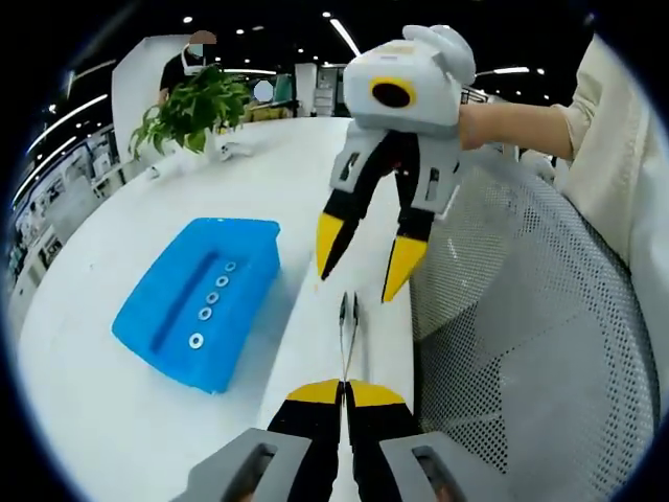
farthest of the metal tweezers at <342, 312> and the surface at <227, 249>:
the surface at <227, 249>
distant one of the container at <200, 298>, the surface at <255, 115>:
the surface at <255, 115>
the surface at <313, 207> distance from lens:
13.1 inches
